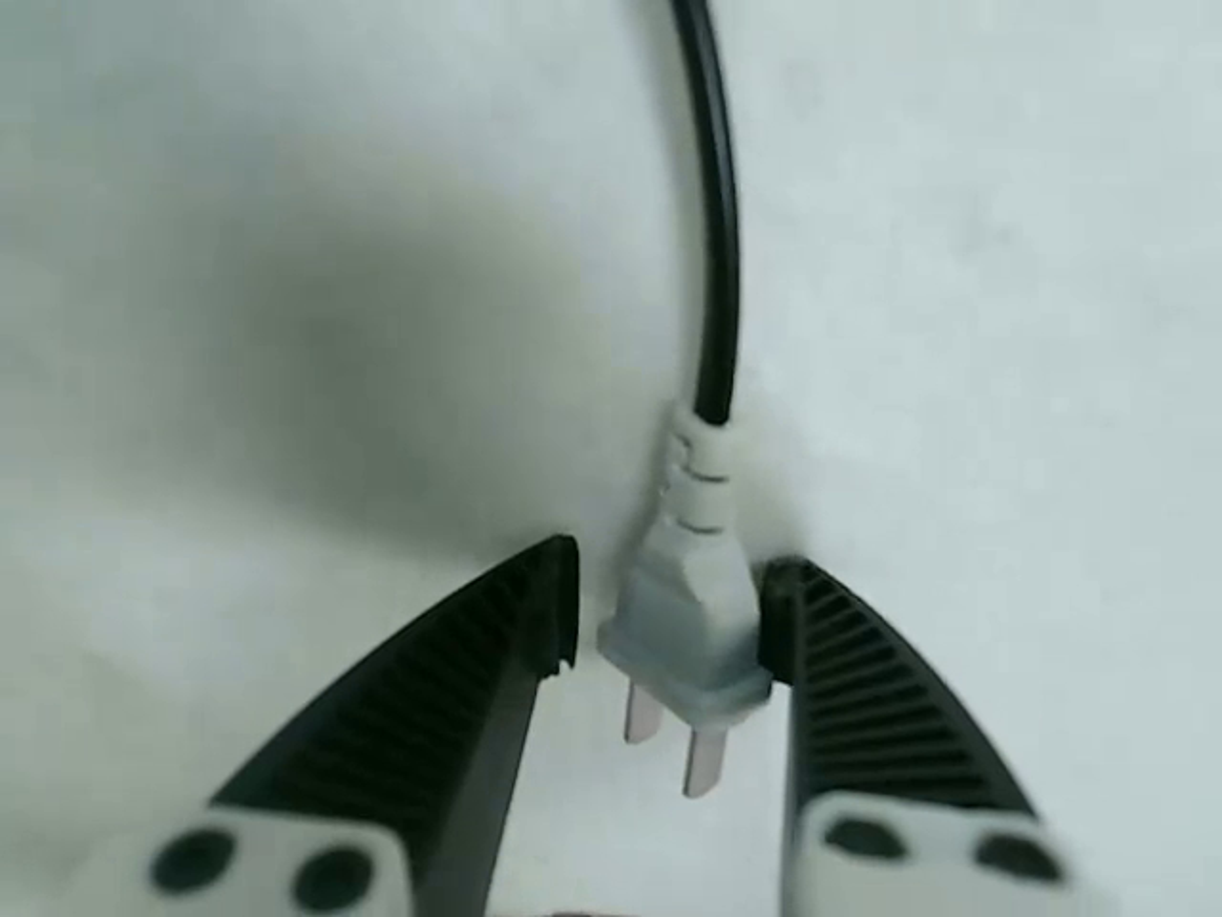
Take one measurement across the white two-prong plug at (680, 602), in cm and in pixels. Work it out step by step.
Real size ≈ 2.2 cm
Edges: (616, 614), (755, 590)
Size in the image = √((755 − 616)² + (614 − 590)²) = 141 px
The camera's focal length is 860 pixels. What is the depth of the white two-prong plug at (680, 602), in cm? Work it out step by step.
Distance from the camera = focal length × real size / size in the image = 860 × 2.2 / 141 = 13.4 cm
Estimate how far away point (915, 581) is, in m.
0.132
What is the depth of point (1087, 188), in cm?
9.4
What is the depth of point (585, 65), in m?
0.090
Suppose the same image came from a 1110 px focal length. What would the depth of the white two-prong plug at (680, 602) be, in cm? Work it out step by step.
Distance from the camera = focal length × real size / size in the image = 1110 × 2.2 / 141 = 17.3 cm
